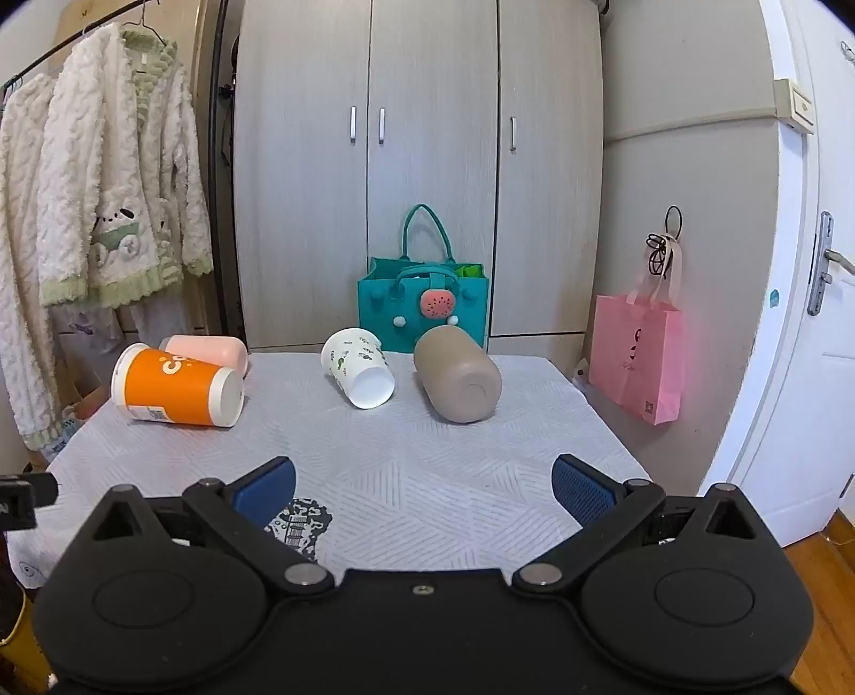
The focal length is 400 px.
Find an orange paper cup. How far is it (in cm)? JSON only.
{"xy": [177, 388], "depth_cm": 33.9}
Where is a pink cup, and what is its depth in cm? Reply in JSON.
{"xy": [209, 350], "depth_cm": 43.5}
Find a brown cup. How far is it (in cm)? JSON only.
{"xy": [457, 380], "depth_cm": 37.9}
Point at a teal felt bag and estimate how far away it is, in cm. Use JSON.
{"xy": [422, 300], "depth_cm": 85.0}
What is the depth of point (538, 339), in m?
1.203
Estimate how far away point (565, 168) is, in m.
0.990
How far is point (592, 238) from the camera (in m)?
1.093
